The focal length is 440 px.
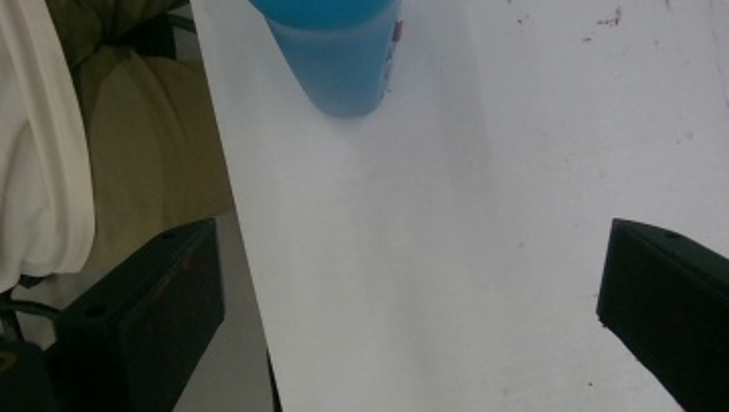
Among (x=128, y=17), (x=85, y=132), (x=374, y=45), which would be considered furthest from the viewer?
(x=128, y=17)

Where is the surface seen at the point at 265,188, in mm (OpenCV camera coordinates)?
(-60, -10, 266)

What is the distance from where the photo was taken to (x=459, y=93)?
0.862 ft

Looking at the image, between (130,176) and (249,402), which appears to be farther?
(249,402)

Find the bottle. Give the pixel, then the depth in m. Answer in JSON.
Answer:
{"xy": [334, 41], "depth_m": 0.115}

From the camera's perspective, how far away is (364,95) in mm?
195

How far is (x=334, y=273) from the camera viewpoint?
0.880 feet

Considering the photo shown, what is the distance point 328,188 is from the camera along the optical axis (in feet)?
0.873

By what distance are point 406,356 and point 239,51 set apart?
21.1cm

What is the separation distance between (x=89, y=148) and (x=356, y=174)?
226mm

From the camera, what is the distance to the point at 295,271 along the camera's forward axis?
0.880 feet

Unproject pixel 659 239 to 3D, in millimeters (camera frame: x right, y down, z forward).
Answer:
(56, 6, 83)

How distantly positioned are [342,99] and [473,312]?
0.155m

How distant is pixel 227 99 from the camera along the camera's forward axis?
0.264 metres

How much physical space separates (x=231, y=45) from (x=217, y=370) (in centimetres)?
88.3

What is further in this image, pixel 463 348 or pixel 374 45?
pixel 463 348

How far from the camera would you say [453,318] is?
0.883 ft

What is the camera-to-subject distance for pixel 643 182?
265mm
